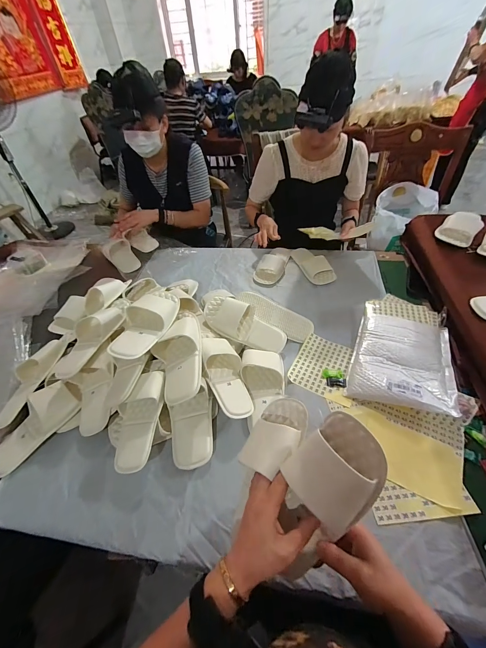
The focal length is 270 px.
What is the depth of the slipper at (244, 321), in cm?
72.2
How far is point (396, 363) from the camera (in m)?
0.66
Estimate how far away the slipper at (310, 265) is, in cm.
96.4
